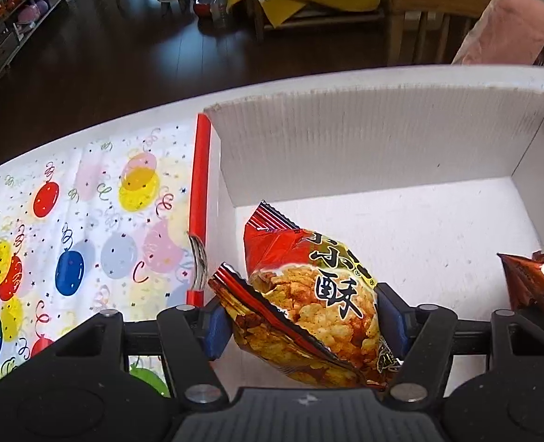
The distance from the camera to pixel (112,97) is 1.68 meters.
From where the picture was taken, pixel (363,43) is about 1.70 meters away.
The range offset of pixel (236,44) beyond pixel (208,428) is 1.76 meters.
